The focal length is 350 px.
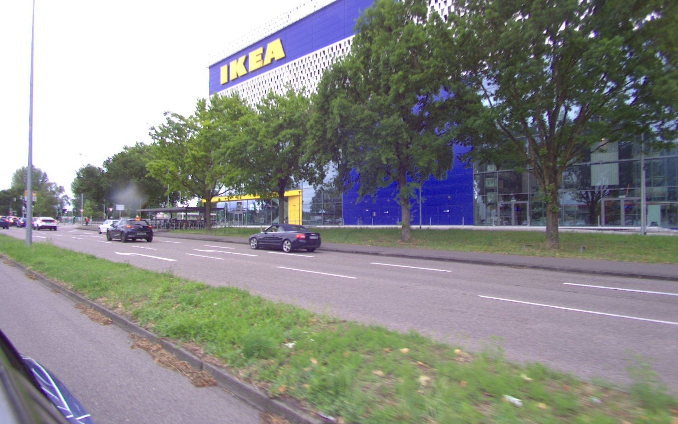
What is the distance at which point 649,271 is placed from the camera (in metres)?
10.8

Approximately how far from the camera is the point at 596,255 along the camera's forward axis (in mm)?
15060

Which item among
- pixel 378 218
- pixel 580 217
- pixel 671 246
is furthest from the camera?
pixel 378 218

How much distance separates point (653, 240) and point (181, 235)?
121 ft

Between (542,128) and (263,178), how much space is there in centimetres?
1839

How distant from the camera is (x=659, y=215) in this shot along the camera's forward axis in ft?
87.9

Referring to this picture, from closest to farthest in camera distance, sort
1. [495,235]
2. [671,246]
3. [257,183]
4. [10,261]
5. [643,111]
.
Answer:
[10,261] → [643,111] → [671,246] → [495,235] → [257,183]

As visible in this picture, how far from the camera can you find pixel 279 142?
25308 mm

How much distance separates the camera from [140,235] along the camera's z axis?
20800 mm

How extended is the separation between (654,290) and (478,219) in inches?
1087

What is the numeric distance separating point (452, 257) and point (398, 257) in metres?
2.34

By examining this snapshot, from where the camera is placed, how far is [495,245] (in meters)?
19.1

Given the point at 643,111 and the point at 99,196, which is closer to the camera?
the point at 643,111

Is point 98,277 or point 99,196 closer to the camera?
point 98,277

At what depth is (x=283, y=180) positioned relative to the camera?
30375mm

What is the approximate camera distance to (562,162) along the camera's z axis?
18253 mm

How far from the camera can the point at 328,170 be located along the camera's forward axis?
20.8 meters

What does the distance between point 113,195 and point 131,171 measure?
397 cm

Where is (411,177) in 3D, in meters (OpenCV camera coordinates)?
(5.52, -2.30, 24.90)

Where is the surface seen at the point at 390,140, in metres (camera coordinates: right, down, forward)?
(2.96, -3.57, 18.29)

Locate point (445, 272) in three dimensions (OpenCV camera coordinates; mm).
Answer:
(3370, 1825, 10633)

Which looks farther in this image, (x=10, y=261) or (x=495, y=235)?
(x=495, y=235)

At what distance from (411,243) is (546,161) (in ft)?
27.5
